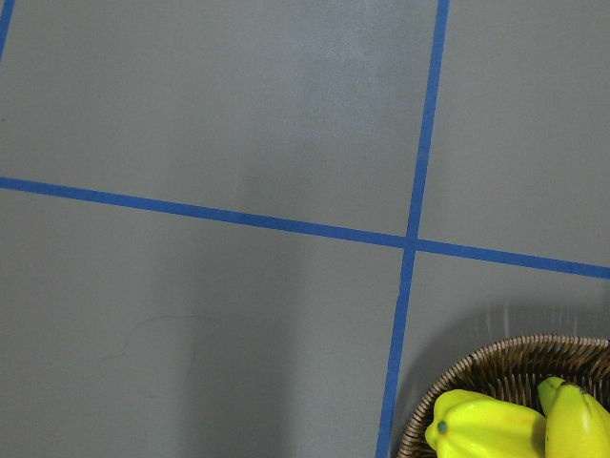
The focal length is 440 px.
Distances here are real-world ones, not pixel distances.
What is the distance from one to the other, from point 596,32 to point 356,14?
190mm

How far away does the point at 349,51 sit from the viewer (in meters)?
0.34

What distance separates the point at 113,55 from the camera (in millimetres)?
342

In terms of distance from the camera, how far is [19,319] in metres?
0.33

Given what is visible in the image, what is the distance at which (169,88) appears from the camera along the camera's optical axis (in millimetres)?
340

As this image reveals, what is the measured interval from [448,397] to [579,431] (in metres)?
0.07

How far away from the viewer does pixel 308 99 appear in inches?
13.35

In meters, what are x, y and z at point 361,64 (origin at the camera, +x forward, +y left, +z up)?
(0.342, -0.044, 0.127)

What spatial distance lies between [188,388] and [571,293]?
0.968 feet

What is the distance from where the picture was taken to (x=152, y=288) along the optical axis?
1.075 feet

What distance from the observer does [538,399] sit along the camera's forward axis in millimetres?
309

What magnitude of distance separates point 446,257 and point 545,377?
10.7 cm

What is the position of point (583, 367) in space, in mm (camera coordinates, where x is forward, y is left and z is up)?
(312, -198, -100)

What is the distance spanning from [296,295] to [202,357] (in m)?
0.08

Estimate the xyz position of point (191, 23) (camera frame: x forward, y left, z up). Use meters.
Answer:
(0.344, 0.089, 0.160)

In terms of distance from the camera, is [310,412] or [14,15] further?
[14,15]

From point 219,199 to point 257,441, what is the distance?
0.18m

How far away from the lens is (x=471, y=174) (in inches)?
13.19

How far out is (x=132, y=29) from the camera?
344 mm
